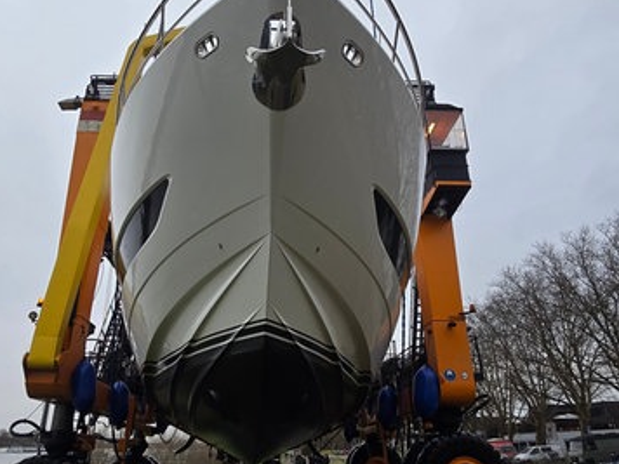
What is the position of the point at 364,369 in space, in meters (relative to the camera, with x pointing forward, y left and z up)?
(5.78, -0.51, -1.31)

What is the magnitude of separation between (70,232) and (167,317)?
2544mm

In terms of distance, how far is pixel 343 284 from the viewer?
513 centimetres

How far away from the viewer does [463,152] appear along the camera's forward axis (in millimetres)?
8300

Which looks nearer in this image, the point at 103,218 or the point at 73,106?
the point at 103,218

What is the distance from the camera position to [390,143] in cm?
546

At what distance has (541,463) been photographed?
119 ft

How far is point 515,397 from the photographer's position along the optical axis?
4654cm

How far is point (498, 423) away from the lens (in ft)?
191

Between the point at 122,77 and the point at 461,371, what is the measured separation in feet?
17.2

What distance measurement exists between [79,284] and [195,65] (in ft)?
11.0

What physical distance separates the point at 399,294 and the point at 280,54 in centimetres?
293

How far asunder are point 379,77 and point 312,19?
0.88 m

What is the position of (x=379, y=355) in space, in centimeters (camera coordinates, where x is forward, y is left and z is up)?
(615, -70, -125)

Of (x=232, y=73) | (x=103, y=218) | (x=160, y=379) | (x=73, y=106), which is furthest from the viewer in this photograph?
(x=73, y=106)

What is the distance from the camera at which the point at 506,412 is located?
162 feet

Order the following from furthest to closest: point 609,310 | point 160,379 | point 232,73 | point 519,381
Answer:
1. point 519,381
2. point 609,310
3. point 160,379
4. point 232,73

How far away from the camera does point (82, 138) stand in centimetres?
799

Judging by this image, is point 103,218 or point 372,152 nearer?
point 372,152

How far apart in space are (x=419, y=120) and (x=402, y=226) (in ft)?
3.66

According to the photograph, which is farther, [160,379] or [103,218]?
[103,218]

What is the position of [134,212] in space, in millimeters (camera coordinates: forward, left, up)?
(5341, 1608, 178)

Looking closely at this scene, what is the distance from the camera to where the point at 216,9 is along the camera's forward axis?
15.7ft
